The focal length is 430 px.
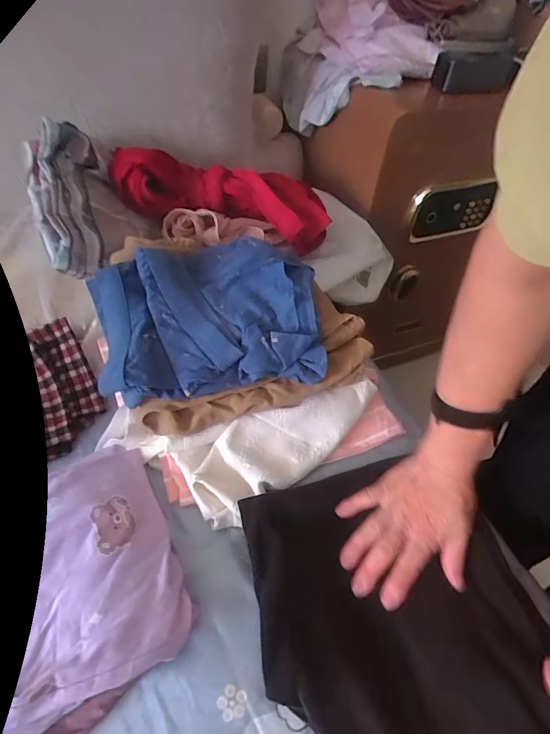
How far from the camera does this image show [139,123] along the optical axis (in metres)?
0.696

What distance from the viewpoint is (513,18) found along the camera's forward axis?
80.9cm

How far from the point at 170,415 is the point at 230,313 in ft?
0.452

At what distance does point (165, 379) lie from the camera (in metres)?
0.445

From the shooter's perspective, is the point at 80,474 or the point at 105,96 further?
the point at 105,96

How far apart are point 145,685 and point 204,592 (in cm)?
8.4

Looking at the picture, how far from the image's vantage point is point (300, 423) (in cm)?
49.5

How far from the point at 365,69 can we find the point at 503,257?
0.622 meters

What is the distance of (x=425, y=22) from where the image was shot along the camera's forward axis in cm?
78.7

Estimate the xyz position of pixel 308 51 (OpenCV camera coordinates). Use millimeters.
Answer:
(65, -610, 823)

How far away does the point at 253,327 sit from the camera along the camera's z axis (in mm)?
484

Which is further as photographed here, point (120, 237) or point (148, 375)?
point (120, 237)

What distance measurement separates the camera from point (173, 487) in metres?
0.466

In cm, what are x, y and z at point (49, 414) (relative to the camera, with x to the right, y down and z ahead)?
(-26.7, 5.6, 50.4)

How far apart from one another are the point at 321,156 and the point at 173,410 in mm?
658

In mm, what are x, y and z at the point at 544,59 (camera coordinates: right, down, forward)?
(129, -146, 203)

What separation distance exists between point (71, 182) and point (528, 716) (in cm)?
78.0

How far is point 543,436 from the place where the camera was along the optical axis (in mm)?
456

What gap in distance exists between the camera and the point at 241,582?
16.34 inches

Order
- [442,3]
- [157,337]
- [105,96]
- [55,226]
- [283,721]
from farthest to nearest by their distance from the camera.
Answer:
1. [442,3]
2. [105,96]
3. [55,226]
4. [157,337]
5. [283,721]

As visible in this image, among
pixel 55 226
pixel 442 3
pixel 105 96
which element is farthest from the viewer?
pixel 442 3

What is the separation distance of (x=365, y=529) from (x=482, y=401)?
0.176 meters
